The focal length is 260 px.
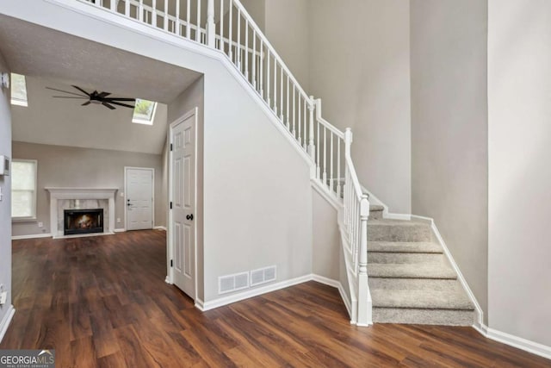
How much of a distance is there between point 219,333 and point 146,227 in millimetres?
7484

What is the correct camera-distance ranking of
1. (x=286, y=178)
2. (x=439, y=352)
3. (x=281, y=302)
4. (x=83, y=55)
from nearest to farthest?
(x=439, y=352) → (x=83, y=55) → (x=281, y=302) → (x=286, y=178)

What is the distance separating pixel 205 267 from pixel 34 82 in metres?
6.69

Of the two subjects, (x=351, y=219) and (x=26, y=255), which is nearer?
(x=351, y=219)

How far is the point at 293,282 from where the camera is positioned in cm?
348

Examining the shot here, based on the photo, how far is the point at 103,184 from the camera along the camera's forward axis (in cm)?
800

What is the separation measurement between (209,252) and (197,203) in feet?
1.80

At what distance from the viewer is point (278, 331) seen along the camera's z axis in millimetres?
2309

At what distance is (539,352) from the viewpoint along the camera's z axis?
1.96 m

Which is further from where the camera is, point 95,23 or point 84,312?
point 84,312

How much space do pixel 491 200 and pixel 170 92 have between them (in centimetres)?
367

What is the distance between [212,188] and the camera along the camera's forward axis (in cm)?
281

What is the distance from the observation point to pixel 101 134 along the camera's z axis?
7.61 meters

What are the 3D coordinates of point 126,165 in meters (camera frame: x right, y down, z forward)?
(-4.87, -0.62, 8.38)

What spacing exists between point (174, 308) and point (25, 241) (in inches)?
252

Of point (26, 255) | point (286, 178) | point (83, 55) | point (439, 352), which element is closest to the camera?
point (439, 352)

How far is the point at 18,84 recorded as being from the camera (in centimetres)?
608

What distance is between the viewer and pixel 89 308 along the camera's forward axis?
2.79m

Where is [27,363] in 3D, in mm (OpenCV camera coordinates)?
(-1834, 1322, 1898)

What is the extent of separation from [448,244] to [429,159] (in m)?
1.04

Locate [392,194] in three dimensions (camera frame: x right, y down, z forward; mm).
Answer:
(1752, 155, 3861)

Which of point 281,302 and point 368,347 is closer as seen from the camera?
point 368,347

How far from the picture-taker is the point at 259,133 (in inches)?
127
